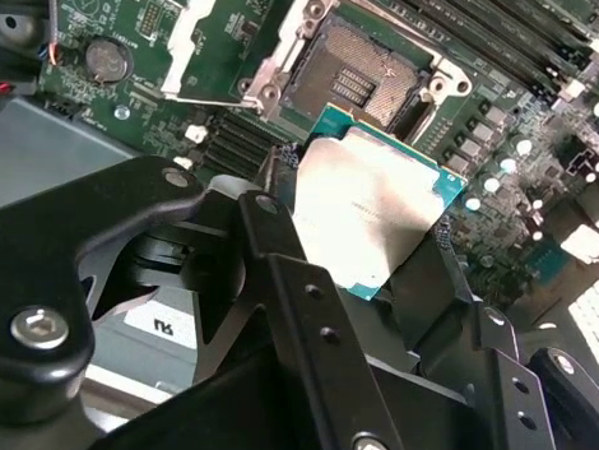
(1) Estimate the distance from the camera to the point at x=18, y=272. In centimetres, please.
Solution: It's 6.8 centimeters away.
(2) Relative to the camera, is the point at x=142, y=418 farther off than the point at x=597, y=175? Yes or no?
Solution: No
(3) What's the distance to the point at x=404, y=236 from the camera position, in centimetres?
Solution: Maybe 15.0 centimeters.
(4) Find which of the point at x=55, y=321 and the point at x=432, y=119 lies farther from the camera.
Solution: I'd go with the point at x=432, y=119.
(5) what is distance of the point at x=122, y=222 to the camera
In centimetres, please.
Solution: Around 8.8 centimeters.
(6) Estimate how far the point at x=55, y=321 lies from the point at x=122, y=222 in the physical scene. In centimetres, please.
Solution: About 2.7 centimeters, straight-line.
